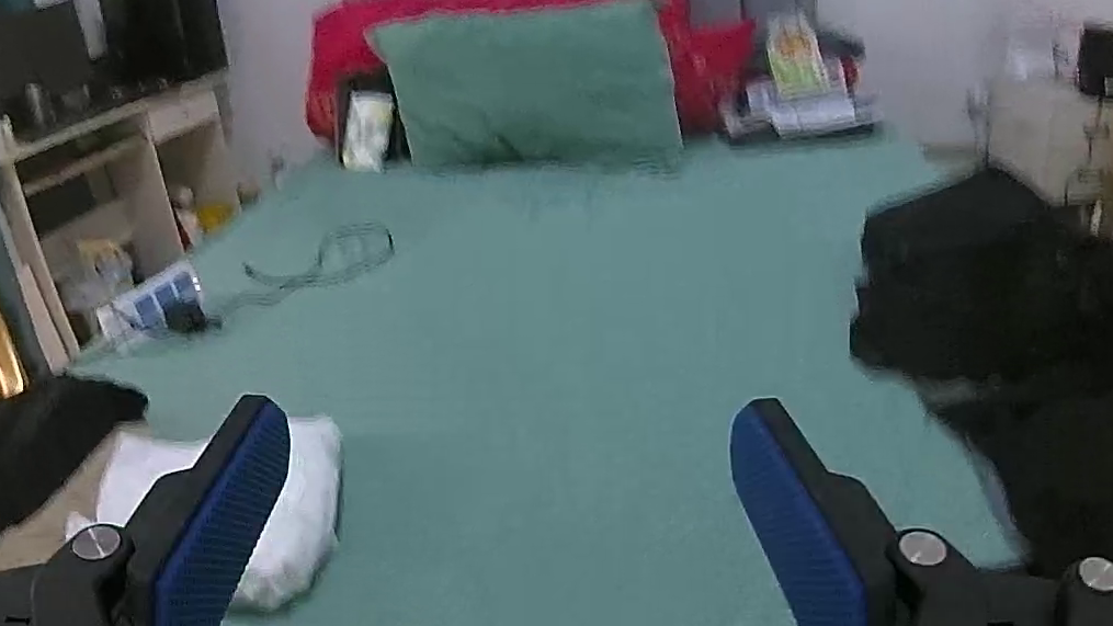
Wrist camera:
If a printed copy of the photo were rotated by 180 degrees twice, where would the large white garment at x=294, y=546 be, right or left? Left
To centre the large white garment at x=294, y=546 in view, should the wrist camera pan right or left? Left
